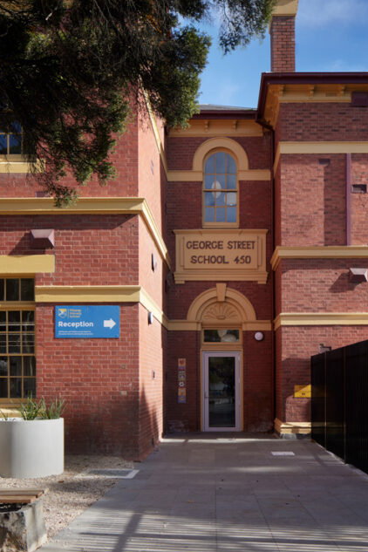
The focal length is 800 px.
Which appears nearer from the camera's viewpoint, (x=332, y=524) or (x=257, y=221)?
(x=332, y=524)

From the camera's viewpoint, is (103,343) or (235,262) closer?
(103,343)

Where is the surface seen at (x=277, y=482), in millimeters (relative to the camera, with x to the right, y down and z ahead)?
(1402, 3075, 12064)

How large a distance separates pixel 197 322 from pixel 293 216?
480cm

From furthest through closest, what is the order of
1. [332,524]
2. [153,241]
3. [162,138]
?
[162,138], [153,241], [332,524]

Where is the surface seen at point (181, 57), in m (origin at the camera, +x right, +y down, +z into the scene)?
(-0.03, -2.59, 9.31)

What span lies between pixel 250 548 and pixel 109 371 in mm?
7047

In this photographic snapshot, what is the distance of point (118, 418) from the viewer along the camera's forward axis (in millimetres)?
14289

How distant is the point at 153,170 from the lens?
60.1 ft

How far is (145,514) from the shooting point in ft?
30.6

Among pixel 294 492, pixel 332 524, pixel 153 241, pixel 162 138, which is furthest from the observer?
pixel 162 138

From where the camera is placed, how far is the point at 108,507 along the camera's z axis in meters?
9.89

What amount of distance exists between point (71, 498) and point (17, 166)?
654 centimetres

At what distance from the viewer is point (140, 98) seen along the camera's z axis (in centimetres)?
1056

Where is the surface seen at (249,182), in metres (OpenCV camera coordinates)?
(1.88, -2.67, 22.67)

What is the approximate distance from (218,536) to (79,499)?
290cm

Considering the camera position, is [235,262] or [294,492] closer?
[294,492]

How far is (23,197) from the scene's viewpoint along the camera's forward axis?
47.4ft

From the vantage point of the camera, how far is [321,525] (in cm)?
873

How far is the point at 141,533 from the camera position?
8.32 metres

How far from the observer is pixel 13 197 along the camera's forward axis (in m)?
14.5

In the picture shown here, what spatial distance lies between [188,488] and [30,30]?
256 inches

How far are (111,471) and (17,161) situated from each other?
5.84 metres
